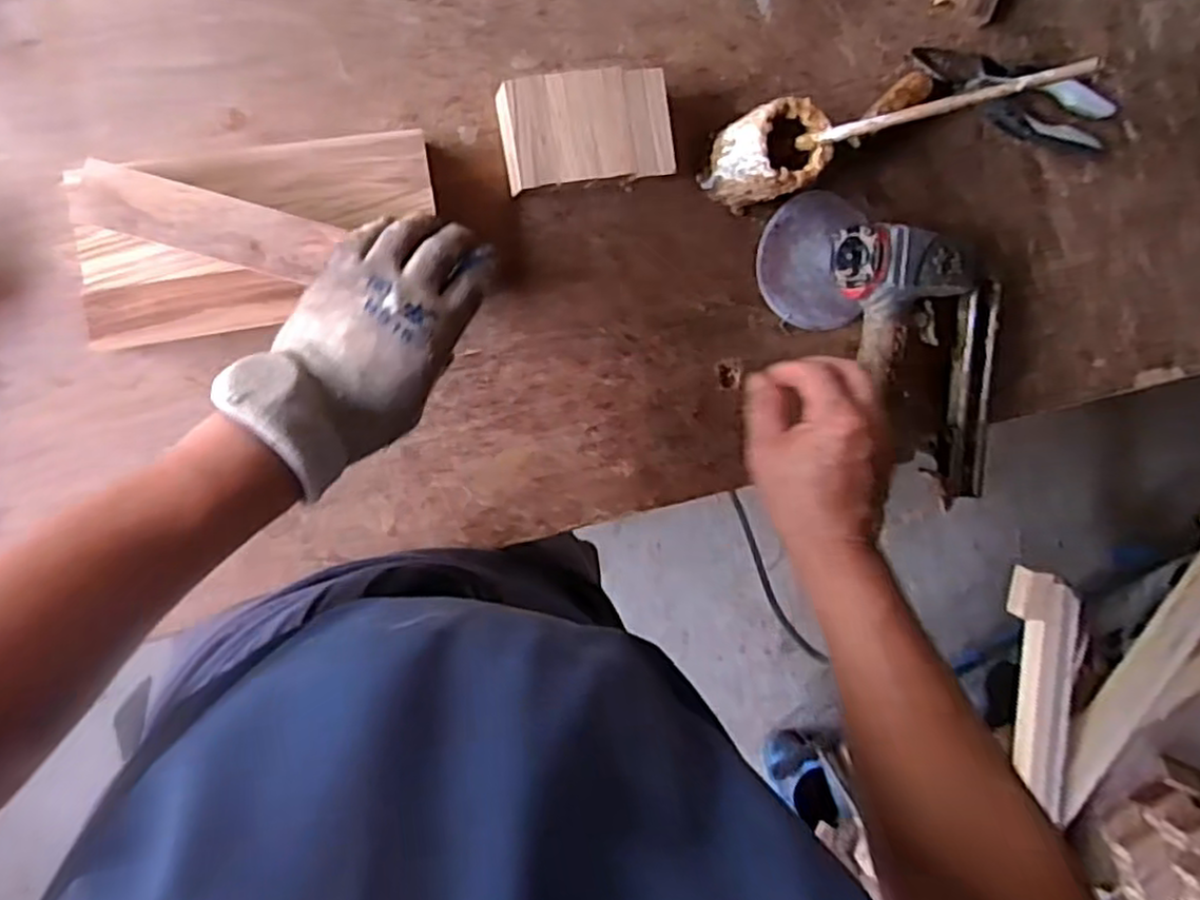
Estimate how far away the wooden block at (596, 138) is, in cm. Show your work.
Opposite edges: (500, 138), (669, 116)
Real size ≈ 13.5 cm
Apparent size = √((669 − 500)² + (138 − 116)²) = 170 px
Focal length ≈ 750 px
Distance from the camera = focal length × real size ÷ apparent size = 750 × 13.5 ÷ 170 = 59.6 cm
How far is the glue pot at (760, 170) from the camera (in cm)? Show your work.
Opposite edges: (704, 190), (829, 119)
Real size ≈ 11.3 cm
Apparent size = √((829 − 704)² + (190 − 119)²) = 144 px
Distance from the camera = focal length × real size ÷ apparent size = 750 × 11.3 ÷ 144 = 58.9 cm
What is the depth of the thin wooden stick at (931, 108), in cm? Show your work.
Opposite edges: (796, 145), (1101, 62)
Real size ≈ 20.3 cm
Apparent size = √((1101 − 796)² + (145 − 62)²) = 316 px
Distance from the camera = focal length × real size ÷ apparent size = 750 × 20.3 ÷ 316 = 48.2 cm
